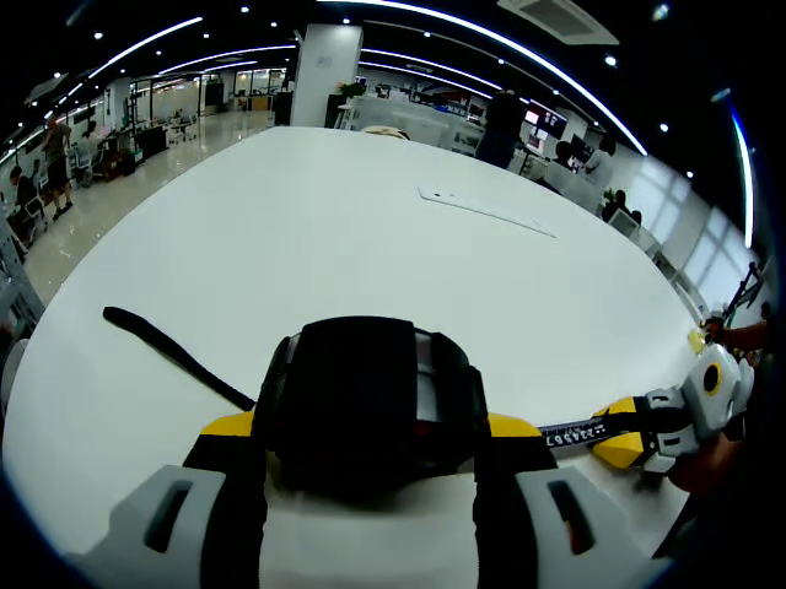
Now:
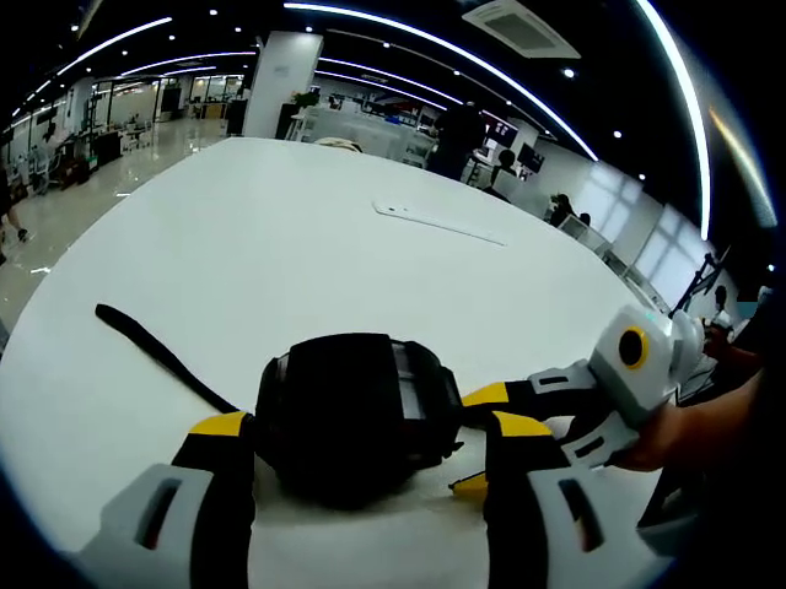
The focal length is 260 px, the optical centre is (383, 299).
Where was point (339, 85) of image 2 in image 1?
[385, 75]
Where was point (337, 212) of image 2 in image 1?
[378, 199]
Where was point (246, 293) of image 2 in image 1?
[274, 279]
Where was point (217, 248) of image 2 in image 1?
[250, 234]
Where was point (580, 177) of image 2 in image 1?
[631, 172]
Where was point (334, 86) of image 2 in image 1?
[380, 76]
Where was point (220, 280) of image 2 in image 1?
[249, 265]
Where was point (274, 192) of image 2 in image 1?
[314, 178]
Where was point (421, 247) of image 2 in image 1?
[466, 236]
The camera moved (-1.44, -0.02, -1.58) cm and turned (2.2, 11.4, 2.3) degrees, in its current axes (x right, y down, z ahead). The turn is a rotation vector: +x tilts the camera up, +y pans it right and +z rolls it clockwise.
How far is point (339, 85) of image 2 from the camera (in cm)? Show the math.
In image 1: (385, 75)
Lens distortion: too large to triangulate
Depth ≈ 475.3 cm
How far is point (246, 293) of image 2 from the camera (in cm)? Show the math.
In image 1: (274, 279)
Lens distortion: too large to triangulate
Depth ≈ 19.7 cm
